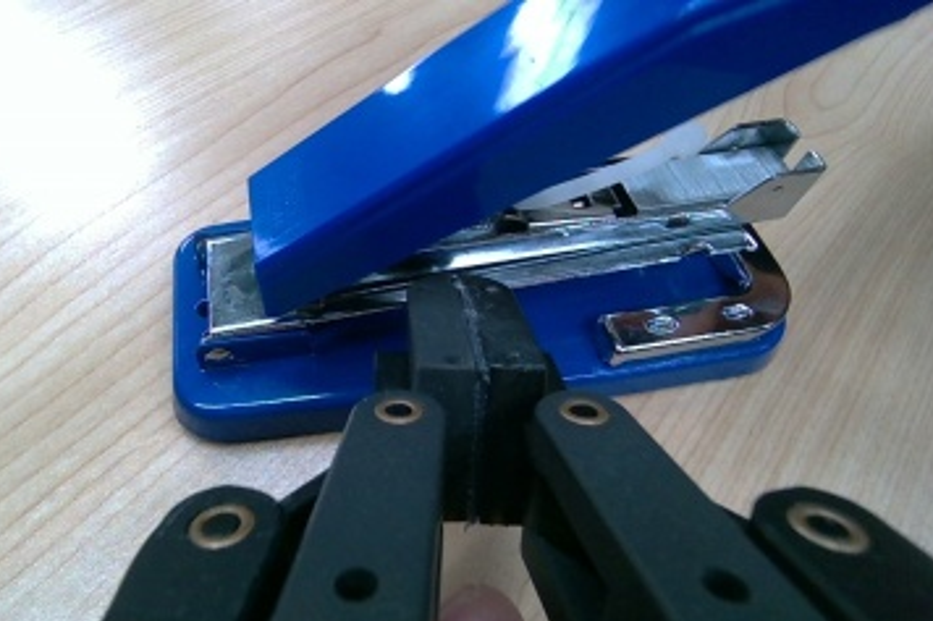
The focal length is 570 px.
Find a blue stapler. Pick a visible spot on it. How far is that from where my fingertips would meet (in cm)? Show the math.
Where the fingertips would meet: at (449, 324), depth ≈ 11.2 cm
Blue stapler: at (462, 176), depth ≈ 8.2 cm
Forward = object depth − fingertip depth = 8.2 − 11.2 = -3.0 cm
Right of the fingertips ≈ -0.1 cm
Down from the fingertips ≈ -2.2 cm
Distance = √(forward² + right² + down²) = √((-3.0)² + (-0.1)² + (-2.2)²) = 3.7 cm
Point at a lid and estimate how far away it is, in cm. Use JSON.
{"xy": [570, 77], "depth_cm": 7.4}
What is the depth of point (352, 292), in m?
0.106
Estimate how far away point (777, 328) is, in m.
0.122
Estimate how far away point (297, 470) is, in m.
0.109
